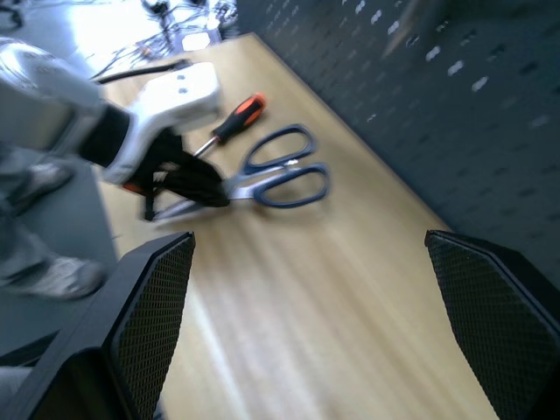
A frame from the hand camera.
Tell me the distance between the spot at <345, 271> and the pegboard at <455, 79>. I'd say 17.9 centimetres.
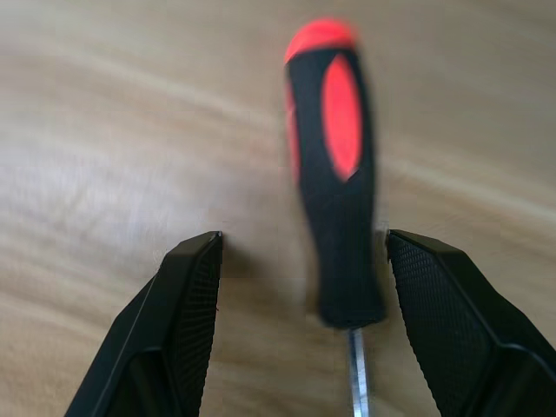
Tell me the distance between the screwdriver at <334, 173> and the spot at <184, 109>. I'd say 5.6 centimetres.
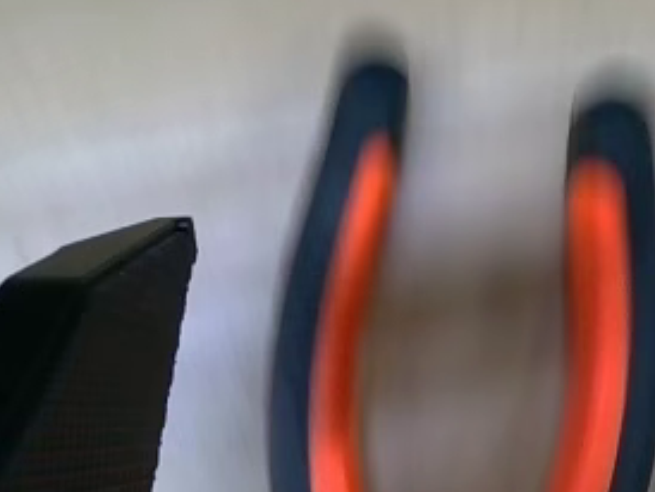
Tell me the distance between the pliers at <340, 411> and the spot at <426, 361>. I'd say 1.8 centimetres.
